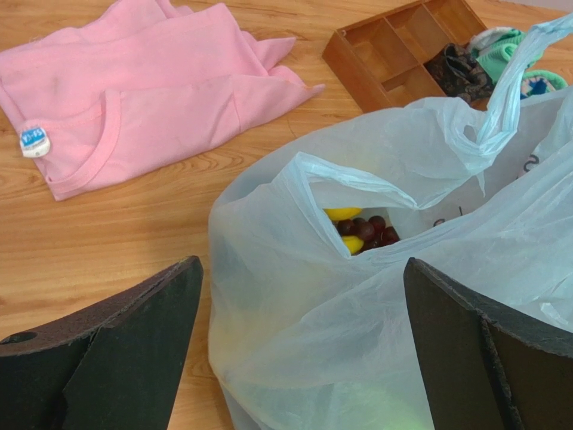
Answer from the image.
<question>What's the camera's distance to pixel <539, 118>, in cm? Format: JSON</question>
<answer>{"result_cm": 27.8}</answer>
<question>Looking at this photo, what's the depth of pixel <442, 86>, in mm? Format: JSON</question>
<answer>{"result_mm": 536}</answer>
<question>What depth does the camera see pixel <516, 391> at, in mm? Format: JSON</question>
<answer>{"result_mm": 69}</answer>
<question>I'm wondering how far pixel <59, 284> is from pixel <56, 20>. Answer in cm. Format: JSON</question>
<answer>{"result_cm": 29.8}</answer>
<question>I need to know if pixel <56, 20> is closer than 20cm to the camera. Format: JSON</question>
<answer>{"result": false}</answer>
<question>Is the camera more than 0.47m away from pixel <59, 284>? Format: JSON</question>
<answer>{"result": false}</answer>
